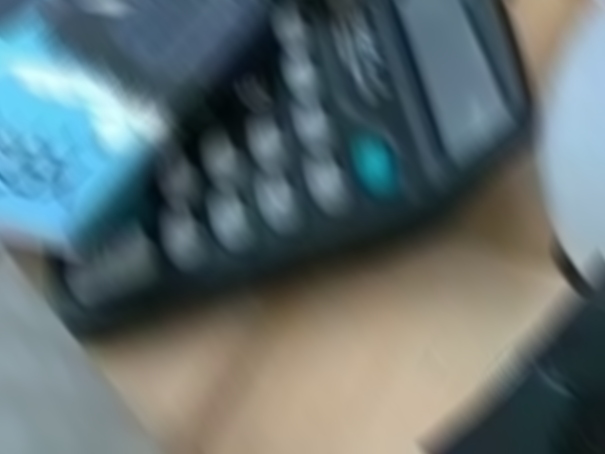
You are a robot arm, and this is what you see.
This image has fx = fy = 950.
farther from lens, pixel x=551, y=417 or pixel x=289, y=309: Pixel x=289, y=309.
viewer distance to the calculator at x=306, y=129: 10.9 inches.
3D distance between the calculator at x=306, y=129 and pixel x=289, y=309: 2.0 inches.
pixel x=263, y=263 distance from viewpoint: 10.4 inches.
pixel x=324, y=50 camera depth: 11.6 inches.
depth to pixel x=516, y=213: 10.9 inches.
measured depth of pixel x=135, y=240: 10.9 inches.
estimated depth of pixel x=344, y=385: 10.1 inches.
